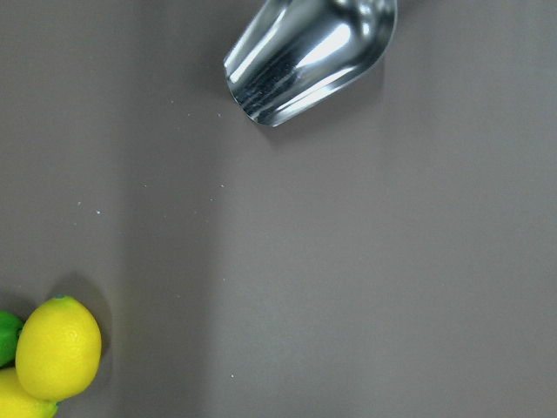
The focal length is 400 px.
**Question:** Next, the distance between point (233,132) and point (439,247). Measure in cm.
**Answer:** 20.9 centimetres

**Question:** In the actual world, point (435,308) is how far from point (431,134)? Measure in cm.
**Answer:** 15.5 centimetres

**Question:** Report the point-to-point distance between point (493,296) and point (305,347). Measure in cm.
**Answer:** 17.4 centimetres

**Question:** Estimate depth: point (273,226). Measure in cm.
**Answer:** 36.3 centimetres

